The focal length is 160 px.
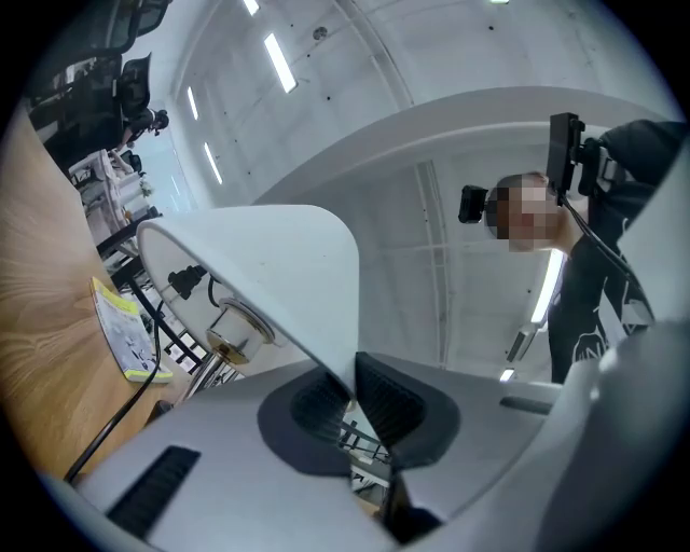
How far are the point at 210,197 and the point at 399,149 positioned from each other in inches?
214.17

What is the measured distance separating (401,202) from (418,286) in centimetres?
156.6

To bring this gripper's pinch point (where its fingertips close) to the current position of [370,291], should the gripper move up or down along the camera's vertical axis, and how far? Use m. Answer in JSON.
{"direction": "down", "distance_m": 0.332}

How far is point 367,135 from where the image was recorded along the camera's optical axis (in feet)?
2.93

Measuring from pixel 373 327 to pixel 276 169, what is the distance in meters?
4.72

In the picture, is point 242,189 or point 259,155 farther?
point 242,189

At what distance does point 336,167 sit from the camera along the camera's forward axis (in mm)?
1139

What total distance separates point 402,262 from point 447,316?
1.37 m

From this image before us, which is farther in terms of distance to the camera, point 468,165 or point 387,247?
point 387,247

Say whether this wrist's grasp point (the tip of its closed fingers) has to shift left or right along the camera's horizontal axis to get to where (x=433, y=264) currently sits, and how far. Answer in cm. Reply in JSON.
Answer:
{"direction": "right", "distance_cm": 137.8}

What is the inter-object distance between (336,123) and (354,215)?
62.32 inches

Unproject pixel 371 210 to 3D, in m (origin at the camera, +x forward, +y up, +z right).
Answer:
(2.567, 1.059, 0.407)

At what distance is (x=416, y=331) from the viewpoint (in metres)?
3.65

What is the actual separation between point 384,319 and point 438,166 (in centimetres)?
344.2

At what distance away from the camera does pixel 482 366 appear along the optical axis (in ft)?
9.98

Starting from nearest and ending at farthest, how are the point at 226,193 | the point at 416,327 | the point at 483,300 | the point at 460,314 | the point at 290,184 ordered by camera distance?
the point at 290,184, the point at 483,300, the point at 460,314, the point at 416,327, the point at 226,193

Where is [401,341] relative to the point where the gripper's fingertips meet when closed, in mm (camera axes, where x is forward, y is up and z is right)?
(4065, -1773, 1499)

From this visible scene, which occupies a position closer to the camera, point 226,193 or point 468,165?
point 468,165

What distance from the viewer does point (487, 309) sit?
234.5 cm

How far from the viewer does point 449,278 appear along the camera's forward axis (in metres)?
2.40

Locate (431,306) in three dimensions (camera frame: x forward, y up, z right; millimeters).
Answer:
(2994, -633, 1688)

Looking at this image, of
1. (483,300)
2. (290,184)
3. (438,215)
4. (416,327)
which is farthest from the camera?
(416,327)

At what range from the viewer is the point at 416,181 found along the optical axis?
191.4 cm

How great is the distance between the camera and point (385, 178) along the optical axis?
6.997ft

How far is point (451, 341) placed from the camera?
3.09 m

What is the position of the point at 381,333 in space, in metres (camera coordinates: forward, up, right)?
(4.459, -1.685, 0.983)

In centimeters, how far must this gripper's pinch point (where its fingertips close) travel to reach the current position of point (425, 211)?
239.4
